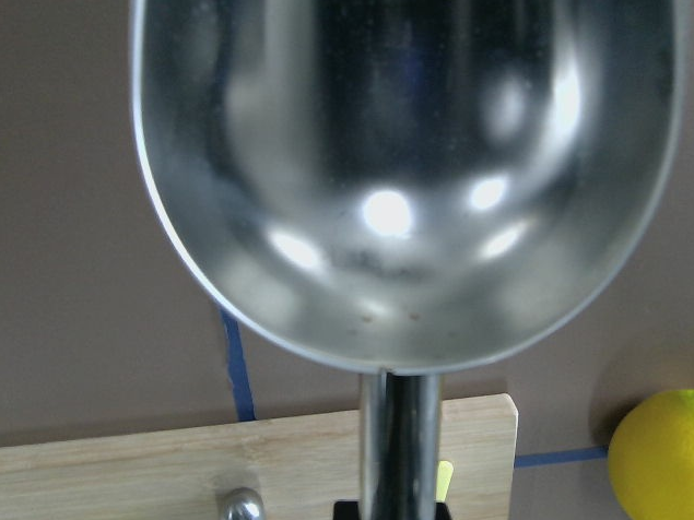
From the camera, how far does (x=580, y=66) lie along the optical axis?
0.127 meters

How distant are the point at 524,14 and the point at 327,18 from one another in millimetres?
50

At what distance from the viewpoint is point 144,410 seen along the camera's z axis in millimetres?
278

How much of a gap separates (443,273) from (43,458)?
0.856 ft

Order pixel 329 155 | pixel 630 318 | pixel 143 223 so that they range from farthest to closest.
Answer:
pixel 630 318 → pixel 143 223 → pixel 329 155

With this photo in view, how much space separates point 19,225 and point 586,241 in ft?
0.752

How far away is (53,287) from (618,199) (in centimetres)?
23.9

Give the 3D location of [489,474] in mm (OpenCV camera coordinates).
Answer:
(83, 125, 294)

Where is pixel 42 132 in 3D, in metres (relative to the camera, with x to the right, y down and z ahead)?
(-0.126, -0.053, 0.208)

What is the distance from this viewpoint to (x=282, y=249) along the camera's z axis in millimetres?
127

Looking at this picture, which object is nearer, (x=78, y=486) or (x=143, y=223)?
(x=143, y=223)

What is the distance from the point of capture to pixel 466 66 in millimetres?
136

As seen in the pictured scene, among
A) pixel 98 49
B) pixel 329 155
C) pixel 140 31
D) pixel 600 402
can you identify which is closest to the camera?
pixel 140 31

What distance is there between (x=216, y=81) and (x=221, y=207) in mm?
31

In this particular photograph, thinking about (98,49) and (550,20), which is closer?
(550,20)

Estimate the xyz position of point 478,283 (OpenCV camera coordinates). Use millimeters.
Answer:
(33, 6, 127)

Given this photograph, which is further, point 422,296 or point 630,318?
point 630,318

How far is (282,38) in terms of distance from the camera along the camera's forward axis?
0.425 ft

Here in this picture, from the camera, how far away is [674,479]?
0.858ft

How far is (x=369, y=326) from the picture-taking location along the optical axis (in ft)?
0.386

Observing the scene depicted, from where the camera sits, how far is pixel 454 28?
134 mm

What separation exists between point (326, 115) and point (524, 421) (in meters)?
0.240

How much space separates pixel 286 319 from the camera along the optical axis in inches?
4.57
